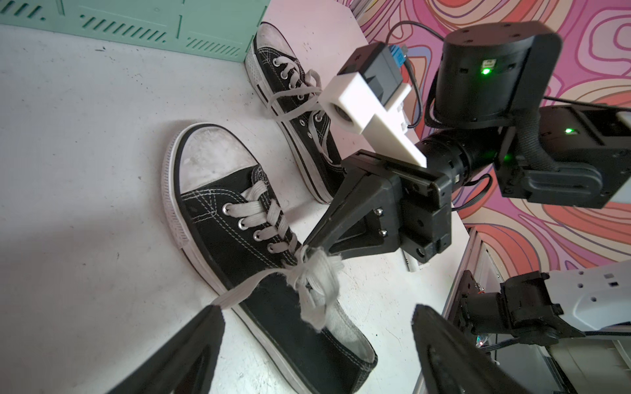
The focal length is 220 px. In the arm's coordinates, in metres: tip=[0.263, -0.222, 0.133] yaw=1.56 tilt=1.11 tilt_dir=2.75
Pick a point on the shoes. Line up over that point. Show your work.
Shoes: at (293, 102)
Spot straight below the gripper: (227, 322)
Gap right in the picture ≈ 0.027 m
Gap up in the picture ≈ 0.225 m
Picture right, in the arm's axes = (cos(yaw), sin(yaw)) = (cos(1.56), sin(1.56)) = (0.011, 1.000)
Picture up, in the arm's axes = (-sin(yaw), cos(yaw)) = (-1.000, 0.011)
Move = gap right · picture right + gap up · picture up = 0.027 · (0.011, 1.000) + 0.225 · (-1.000, 0.011) = (-0.225, 0.029) m
Goal = tip + move = (0.263, -0.222) + (-0.225, 0.029) = (0.038, -0.193) m
Distance to move = √((-0.225)² + 0.029²) = 0.227 m
Lined up before the move (within 0.02 m)? 0.227 ≥ 0.02, so no
